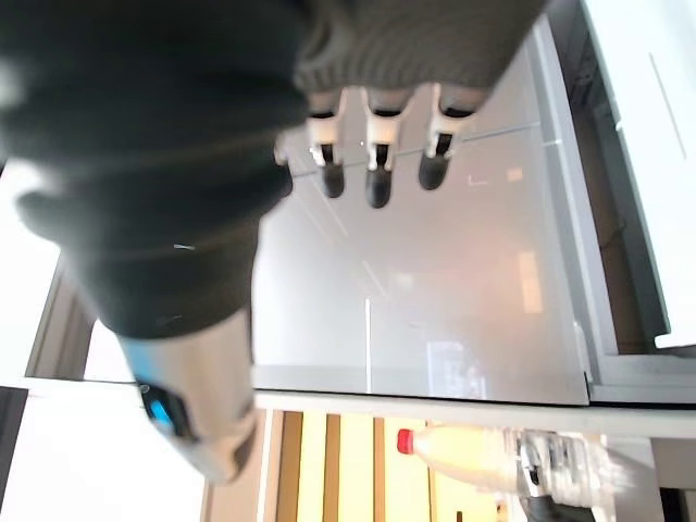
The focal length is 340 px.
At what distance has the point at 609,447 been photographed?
38.7 centimetres

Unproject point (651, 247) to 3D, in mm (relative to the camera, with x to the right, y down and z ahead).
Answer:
(463, -44, 498)

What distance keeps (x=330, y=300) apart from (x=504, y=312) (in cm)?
27.8

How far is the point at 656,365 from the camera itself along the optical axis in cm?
47.1

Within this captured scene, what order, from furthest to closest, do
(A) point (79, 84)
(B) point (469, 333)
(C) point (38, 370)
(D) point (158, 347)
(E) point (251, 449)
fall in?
(C) point (38, 370)
(B) point (469, 333)
(E) point (251, 449)
(D) point (158, 347)
(A) point (79, 84)

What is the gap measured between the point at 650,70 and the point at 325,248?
607 millimetres

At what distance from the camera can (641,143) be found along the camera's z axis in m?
0.535

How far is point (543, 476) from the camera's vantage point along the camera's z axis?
414 millimetres

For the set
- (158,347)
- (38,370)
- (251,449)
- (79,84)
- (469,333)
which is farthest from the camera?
(38,370)

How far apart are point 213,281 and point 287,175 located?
25 millimetres

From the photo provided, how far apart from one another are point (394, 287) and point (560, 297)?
240mm

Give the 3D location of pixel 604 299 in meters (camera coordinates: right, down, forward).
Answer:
(0.406, 0.033, 0.516)

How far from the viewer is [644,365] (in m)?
0.477

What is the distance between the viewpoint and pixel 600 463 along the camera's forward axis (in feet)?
1.298

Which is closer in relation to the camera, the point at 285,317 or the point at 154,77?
the point at 154,77

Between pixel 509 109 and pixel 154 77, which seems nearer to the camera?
pixel 154 77

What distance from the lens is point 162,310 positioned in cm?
6.8

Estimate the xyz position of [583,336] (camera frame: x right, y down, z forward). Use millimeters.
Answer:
(352, 82, 484)

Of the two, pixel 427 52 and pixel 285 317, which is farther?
pixel 285 317

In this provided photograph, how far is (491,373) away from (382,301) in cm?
19.3

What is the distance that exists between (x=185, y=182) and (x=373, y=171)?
14.5 centimetres

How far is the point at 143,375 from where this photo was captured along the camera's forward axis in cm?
7.9

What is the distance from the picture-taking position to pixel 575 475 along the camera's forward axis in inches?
15.86
